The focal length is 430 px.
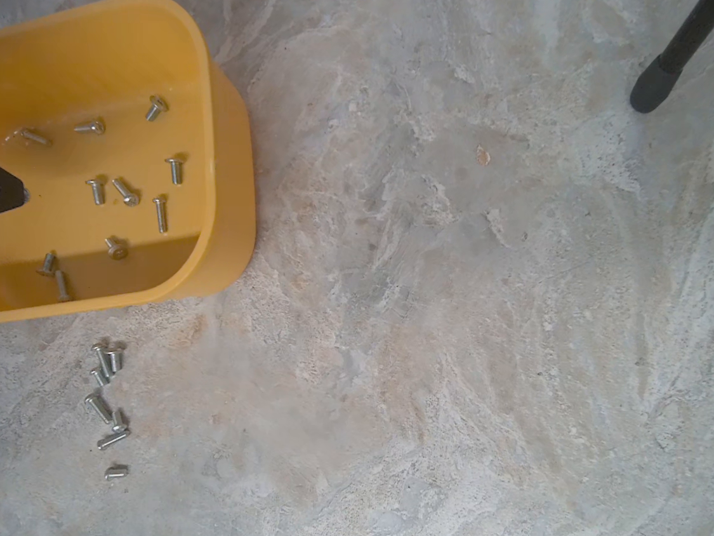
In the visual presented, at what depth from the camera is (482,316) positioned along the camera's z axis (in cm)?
25.7

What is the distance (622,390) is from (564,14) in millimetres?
216

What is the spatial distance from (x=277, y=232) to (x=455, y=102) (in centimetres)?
14.3

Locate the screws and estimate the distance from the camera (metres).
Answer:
(125,190), 0.347 metres

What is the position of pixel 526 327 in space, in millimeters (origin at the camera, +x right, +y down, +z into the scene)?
(104, 34, 247)

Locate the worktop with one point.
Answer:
(548, 317)

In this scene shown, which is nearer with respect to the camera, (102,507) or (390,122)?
(390,122)

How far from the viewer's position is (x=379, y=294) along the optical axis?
0.919 ft

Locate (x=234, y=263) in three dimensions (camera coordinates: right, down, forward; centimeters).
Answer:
(-7.4, -0.1, 28.1)

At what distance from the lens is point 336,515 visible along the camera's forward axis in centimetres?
26.7

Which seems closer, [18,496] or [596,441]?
[596,441]

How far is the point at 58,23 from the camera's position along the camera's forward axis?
0.984ft

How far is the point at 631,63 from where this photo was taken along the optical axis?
25.0 cm

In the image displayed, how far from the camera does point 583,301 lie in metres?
0.239

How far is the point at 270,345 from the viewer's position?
0.299 m

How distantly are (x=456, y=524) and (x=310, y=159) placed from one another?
0.242 m

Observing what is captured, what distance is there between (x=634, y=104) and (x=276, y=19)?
0.245 metres

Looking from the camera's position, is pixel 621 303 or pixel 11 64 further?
pixel 11 64

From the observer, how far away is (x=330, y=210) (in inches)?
11.79
